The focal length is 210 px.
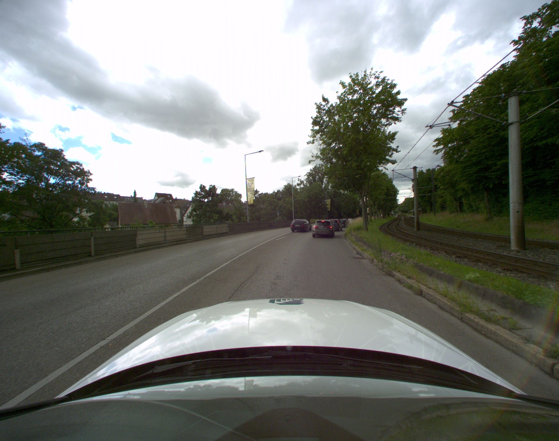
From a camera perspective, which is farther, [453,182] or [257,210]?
[257,210]

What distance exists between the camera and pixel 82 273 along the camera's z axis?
603 centimetres

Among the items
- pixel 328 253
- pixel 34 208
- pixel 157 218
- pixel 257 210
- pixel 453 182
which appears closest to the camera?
pixel 328 253

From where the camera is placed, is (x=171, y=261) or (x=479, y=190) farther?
(x=479, y=190)

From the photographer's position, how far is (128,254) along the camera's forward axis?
29.4 feet

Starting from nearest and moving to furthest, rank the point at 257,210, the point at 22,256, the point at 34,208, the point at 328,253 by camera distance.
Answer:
the point at 22,256
the point at 328,253
the point at 34,208
the point at 257,210

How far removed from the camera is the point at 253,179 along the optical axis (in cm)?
2828

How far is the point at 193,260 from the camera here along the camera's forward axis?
26.2ft

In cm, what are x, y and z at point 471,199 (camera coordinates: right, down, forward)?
(2633, -275, 2920)

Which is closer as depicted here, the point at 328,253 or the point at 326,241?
the point at 328,253

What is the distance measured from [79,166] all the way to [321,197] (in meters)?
58.0

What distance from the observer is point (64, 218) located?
15.4m

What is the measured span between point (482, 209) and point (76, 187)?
41328 millimetres

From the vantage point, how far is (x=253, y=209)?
46.4m

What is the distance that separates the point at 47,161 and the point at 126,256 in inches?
352

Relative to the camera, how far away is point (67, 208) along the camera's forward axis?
492 inches

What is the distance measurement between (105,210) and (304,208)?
5214 cm

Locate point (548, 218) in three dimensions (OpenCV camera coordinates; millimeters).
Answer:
(21491, -99, 16946)

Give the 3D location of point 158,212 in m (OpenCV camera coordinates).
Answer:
(-29.81, -1.68, 50.07)

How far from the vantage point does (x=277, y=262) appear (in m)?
7.44

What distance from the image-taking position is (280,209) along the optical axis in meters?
57.1

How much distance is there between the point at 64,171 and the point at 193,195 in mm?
18446

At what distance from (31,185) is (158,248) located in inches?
374
